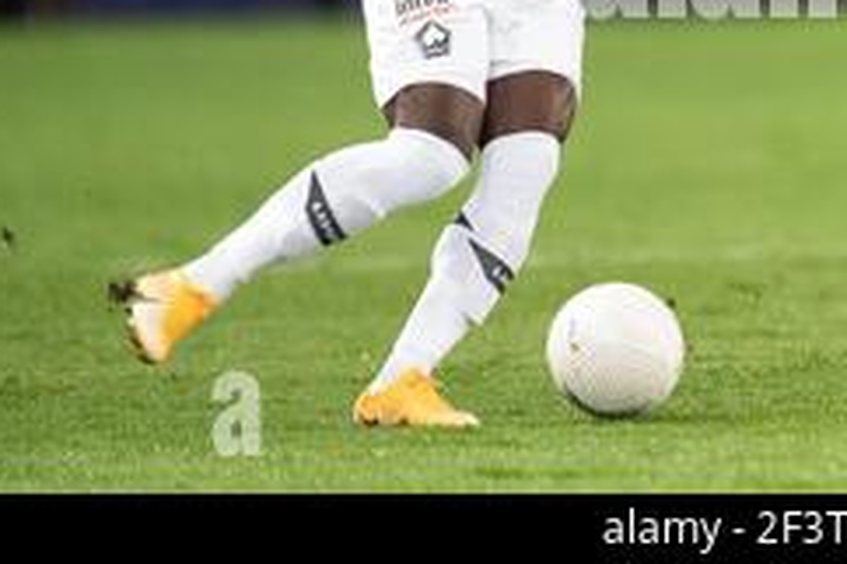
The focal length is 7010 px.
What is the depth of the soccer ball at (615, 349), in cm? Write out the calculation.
Opposite edges: (544, 349), (686, 349)
True size ≈ 30.7 cm
Apparent size = 686 - 544 = 142 px
Depth = focal length * true size / apparent size = 7010 * 30.7 / 142 = 1515.5 cm
